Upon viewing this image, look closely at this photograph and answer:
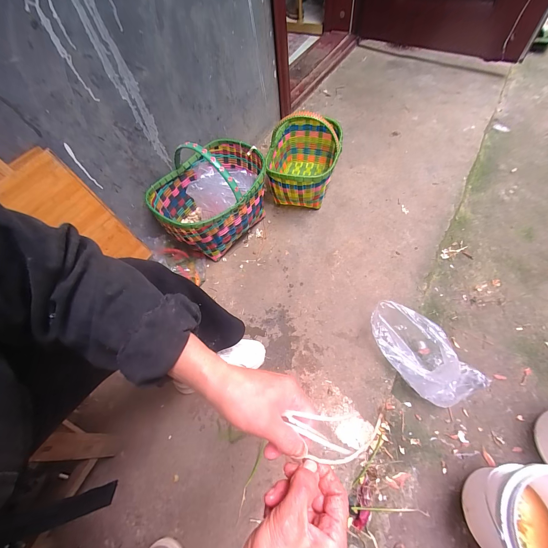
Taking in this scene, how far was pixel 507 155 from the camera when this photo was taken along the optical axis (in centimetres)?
110.5

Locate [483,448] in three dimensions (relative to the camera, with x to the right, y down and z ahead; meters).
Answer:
(0.511, 0.425, 0.652)

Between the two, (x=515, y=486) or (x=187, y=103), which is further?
(x=187, y=103)

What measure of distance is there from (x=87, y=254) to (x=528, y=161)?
1524 mm

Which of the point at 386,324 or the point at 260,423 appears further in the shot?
the point at 386,324

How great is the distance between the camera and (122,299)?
283mm

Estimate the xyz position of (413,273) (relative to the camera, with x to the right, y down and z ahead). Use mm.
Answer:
(444, -1, 848)

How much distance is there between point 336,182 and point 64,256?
0.992 meters

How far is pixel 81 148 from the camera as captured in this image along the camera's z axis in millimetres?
661

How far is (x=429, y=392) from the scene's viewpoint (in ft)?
2.103

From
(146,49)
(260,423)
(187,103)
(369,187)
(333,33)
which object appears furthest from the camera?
(333,33)

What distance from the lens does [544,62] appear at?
4.451 feet

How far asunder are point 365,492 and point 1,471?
68.1 cm

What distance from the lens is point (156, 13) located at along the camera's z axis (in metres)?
0.670

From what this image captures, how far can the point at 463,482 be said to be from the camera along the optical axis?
0.624 meters

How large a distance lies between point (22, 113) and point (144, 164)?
0.945 feet

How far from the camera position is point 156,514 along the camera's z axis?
0.608m

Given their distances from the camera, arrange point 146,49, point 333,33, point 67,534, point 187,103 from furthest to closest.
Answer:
1. point 333,33
2. point 187,103
3. point 146,49
4. point 67,534

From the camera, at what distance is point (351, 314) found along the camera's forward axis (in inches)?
31.81

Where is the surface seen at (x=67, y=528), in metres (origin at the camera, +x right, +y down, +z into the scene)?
(-0.457, 0.565, 0.592)

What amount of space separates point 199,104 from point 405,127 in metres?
0.899

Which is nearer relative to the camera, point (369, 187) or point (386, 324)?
point (386, 324)

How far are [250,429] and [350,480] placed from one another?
21.25 inches
